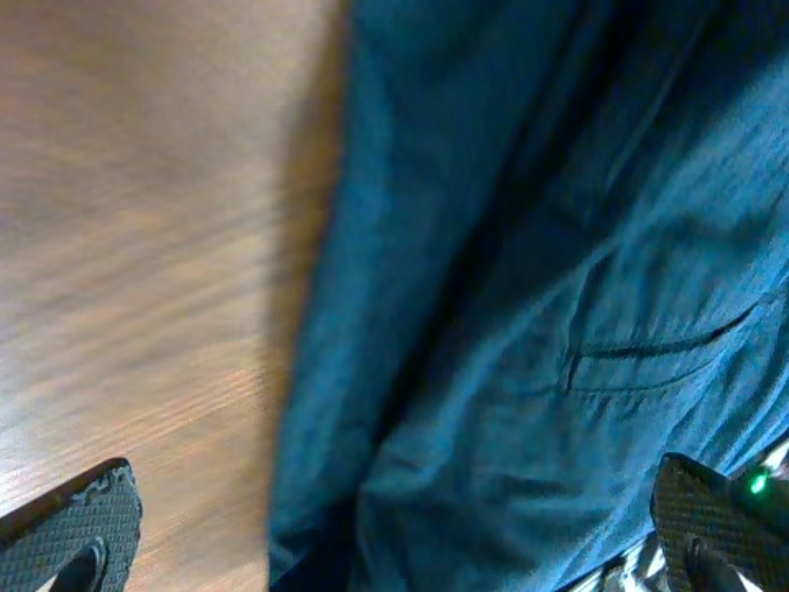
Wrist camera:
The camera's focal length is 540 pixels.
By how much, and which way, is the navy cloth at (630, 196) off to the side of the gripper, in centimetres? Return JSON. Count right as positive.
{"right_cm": 6.7}
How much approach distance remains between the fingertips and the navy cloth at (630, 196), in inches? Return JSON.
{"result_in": 3.2}
